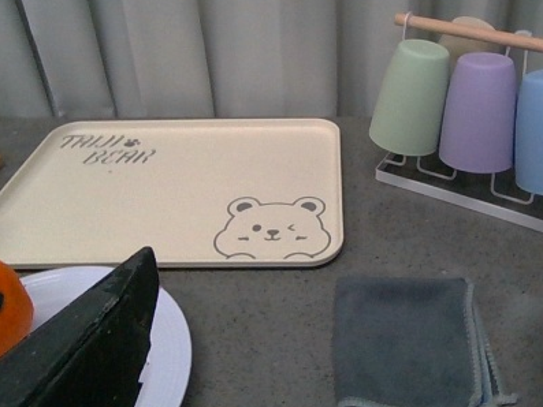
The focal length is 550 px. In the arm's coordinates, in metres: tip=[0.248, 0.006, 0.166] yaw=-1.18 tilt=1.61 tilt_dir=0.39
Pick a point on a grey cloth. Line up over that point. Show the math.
Grey cloth: at (412, 357)
Spot straight below the gripper: below the image
Error right in the image ~ 0.049 m
Error up in the image ~ 0.217 m
Image right, in the arm's axes = (cos(yaw), sin(yaw)) = (cos(-1.18), sin(-1.18)) = (0.381, -0.925)
Image up, in the arm's axes = (-sin(yaw), cos(yaw)) = (0.925, 0.381)
Move = error right * image right + error up * image up = 0.049 * (0.381, -0.925) + 0.217 * (0.925, 0.381) = (0.219, 0.037) m
New position = tip + move = (0.248, 0.006) + (0.219, 0.037) = (0.467, 0.043) m
Distance to move = sqrt(0.219**2 + 0.037**2) = 0.222 m
Lined up to begin with (within 0.02 m)? 0.222 >= 0.02, so no
